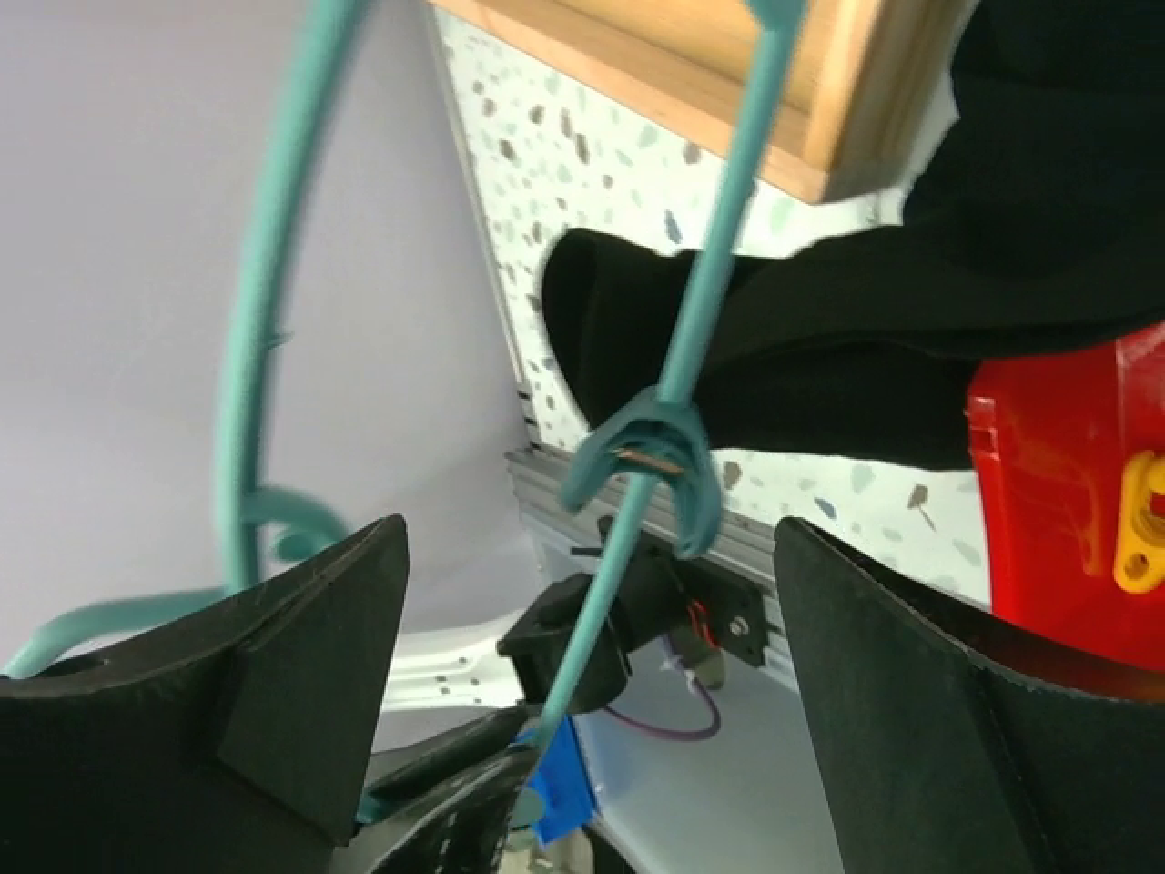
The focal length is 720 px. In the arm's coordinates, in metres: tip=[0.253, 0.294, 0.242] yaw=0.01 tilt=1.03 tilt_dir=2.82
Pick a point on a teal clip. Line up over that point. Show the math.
Teal clip: pixel (652, 437)
Where the gripper would land: (1133, 304)
Offset right in the picture ≈ -0.006 m
Offset up in the picture ≈ 0.013 m (as if seen from straight overhead; perspective puts the point's pixel below the landing spot)
Picture right, in the arm's axes = (cos(yaw), sin(yaw)) = (cos(0.01), sin(0.01)) = (1.000, 0.010)
Picture up, in the arm's axes = (-sin(yaw), cos(yaw)) = (-0.010, 1.000)
Move = offset right · picture right + offset up · picture up = -0.006 · (1.000, 0.010) + 0.013 · (-0.010, 1.000) = (-0.006, 0.013) m
Goal = tip + move = (0.253, 0.294) + (-0.006, 0.013) = (0.247, 0.307) m
Length of the move = √((-0.006)² + 0.013²) = 0.014 m
Lined up to begin with (within 0.02 m)? 0.014 < 0.02, so yes
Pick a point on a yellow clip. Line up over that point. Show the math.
Yellow clip: pixel (1138, 569)
Where the gripper would land: (1133, 304)
Offset right in the picture ≈ 0.041 m
Offset up in the picture ≈ -0.092 m
Picture right, in the arm's axes = (cos(yaw), sin(yaw)) = (cos(0.01), sin(0.01)) = (1.000, 0.010)
Picture up, in the arm's axes = (-sin(yaw), cos(yaw)) = (-0.010, 1.000)
Move = offset right · picture right + offset up · picture up = 0.041 · (1.000, 0.010) + (-0.092) · (-0.010, 1.000) = (0.042, -0.092) m
Goal = tip + move = (0.253, 0.294) + (0.042, -0.092) = (0.295, 0.202) m
Length of the move = √(0.042² + (-0.092)²) = 0.101 m
Lined up to begin with (within 0.02 m)? 0.101 ≥ 0.02, so no
